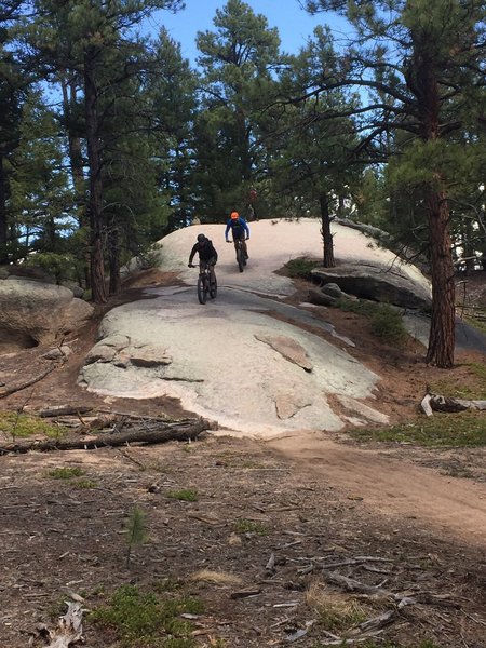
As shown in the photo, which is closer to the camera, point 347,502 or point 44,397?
point 347,502

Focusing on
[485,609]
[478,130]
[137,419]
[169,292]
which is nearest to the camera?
[485,609]

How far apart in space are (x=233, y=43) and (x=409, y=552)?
36.5 meters

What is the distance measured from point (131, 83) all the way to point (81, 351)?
9.49m

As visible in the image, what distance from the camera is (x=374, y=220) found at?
112ft

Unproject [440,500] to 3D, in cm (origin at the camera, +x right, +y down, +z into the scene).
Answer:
(210, 188, 639)

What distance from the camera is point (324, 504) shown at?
19.9 feet

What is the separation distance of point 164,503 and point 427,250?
12.7 m

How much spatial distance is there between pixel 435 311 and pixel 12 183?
11.6m

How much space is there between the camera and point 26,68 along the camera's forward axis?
701 inches

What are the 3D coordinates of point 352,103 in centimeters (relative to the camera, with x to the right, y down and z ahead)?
(307, -618, 1681)

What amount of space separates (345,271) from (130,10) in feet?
34.4

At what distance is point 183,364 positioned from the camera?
12516 millimetres

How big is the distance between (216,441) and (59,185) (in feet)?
33.3

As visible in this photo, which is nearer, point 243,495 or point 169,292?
point 243,495

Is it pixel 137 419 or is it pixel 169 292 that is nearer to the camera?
pixel 137 419

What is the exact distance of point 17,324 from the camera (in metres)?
15.9

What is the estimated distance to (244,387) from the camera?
1173 cm

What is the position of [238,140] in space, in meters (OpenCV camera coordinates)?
(-0.27, -10.29, 33.78)

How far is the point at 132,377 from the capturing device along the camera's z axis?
12312 millimetres

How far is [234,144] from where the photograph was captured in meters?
33.8

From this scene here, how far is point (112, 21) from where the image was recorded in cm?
1697

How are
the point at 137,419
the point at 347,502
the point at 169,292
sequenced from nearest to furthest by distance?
the point at 347,502 → the point at 137,419 → the point at 169,292
